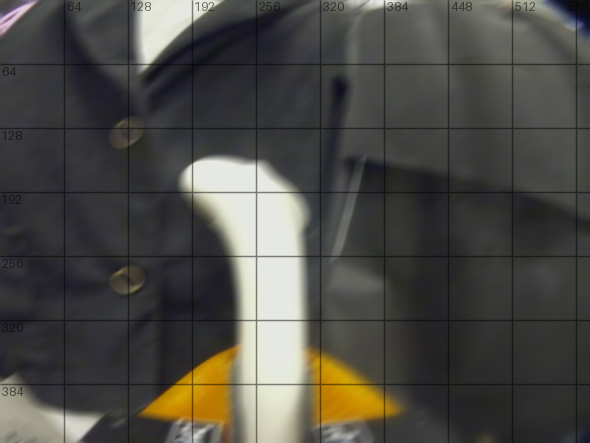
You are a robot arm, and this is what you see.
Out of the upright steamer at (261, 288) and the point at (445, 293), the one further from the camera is the point at (445, 293).
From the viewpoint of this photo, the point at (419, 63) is fifty-five centimetres away.
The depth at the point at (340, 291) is eighty-four centimetres.
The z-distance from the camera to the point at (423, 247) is sixty-three centimetres.
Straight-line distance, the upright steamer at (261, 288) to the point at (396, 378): seventy-four centimetres.
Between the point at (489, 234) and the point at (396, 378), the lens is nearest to the point at (489, 234).
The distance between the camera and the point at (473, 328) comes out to forty-seven centimetres.
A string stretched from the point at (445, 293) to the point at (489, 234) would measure nineteen centimetres.
